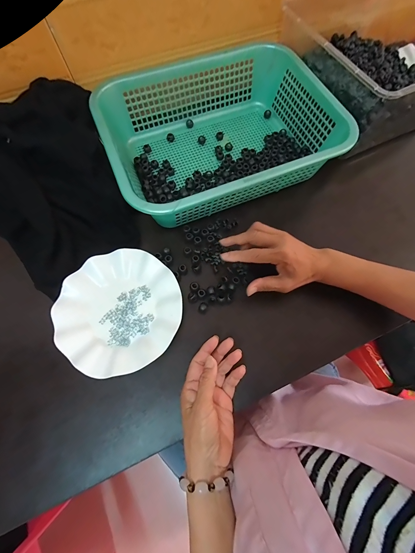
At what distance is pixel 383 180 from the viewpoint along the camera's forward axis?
45.7cm

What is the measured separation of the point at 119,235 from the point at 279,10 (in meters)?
0.517

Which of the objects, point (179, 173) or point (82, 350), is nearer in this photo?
point (82, 350)

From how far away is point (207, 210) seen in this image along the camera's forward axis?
405 millimetres

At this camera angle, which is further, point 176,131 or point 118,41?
point 176,131

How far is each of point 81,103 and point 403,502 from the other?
59.8 centimetres

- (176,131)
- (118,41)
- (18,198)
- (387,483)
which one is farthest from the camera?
(176,131)

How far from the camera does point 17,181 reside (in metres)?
0.317

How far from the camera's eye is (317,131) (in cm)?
43.9

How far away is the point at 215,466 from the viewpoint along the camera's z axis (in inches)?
10.51

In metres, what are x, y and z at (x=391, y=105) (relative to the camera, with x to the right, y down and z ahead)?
(0.315, -0.292, 0.407)

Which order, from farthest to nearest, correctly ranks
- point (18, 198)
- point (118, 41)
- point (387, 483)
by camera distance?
point (118, 41) → point (18, 198) → point (387, 483)

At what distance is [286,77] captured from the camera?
460 millimetres

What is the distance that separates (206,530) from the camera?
0.250m

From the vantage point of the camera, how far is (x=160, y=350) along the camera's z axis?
1.110 ft

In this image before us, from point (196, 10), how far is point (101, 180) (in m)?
0.340

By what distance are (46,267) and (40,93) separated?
0.835 ft

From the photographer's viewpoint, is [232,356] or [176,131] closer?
[232,356]

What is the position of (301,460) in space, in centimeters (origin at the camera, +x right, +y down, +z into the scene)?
(8.5, 16.8, 21.8)

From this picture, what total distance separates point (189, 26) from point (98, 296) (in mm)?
494

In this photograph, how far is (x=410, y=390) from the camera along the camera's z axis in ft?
2.039

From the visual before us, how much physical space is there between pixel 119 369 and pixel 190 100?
51.4cm

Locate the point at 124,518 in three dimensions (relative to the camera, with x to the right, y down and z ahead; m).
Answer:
(-0.290, 0.845, 0.833)
